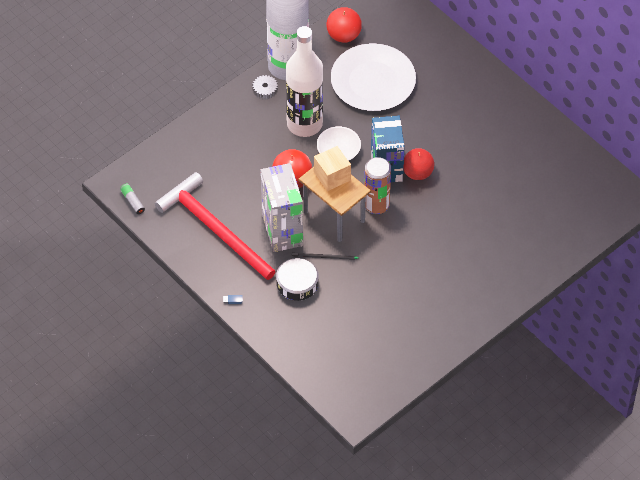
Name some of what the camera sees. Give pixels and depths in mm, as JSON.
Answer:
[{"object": "bowl", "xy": [340, 140], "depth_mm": 5119}, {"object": "plate", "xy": [373, 77], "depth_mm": 5214}]

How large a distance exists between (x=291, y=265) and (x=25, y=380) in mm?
1149

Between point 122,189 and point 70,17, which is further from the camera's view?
point 70,17

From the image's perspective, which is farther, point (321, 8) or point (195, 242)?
point (321, 8)

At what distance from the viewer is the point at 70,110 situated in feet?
20.560

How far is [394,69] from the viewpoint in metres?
5.224

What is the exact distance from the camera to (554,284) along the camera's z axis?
4.924 meters

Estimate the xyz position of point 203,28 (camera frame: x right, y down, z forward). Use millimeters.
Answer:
(-306, -556, 6419)

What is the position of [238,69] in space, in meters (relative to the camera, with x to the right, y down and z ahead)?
(-0.212, -0.443, 6.343)

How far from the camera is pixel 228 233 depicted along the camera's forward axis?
4961 mm

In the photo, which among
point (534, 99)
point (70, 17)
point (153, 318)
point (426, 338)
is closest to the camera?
point (426, 338)

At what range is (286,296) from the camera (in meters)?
4.893

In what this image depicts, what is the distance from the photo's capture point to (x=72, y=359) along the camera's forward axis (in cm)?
584.7

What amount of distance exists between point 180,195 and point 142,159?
139 millimetres

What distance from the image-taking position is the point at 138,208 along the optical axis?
16.407ft

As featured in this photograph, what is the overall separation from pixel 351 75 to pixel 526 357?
3.264 feet

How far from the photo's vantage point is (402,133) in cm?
498.6

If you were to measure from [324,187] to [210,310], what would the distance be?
1.107 feet
